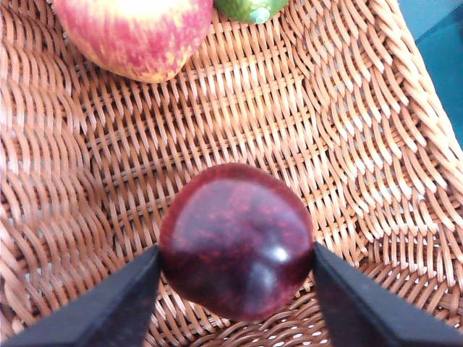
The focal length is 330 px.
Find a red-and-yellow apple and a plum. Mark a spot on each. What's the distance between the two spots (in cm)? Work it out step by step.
Red-and-yellow apple: at (134, 32), depth ≈ 13.3 cm
Plum: at (235, 242), depth ≈ 11.4 cm
Difference in the image plane ≈ 9.1 cm
Depth difference = 13.3 − 11.4 = 1.9 cm
Distance = √(difference in the image plane² + depth difference²) = √(9.1² + 1.9²) = 9.3 cm
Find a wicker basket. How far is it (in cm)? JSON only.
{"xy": [218, 116], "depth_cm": 19.0}
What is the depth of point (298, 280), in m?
0.119
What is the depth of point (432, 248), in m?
0.156
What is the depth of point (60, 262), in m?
0.138
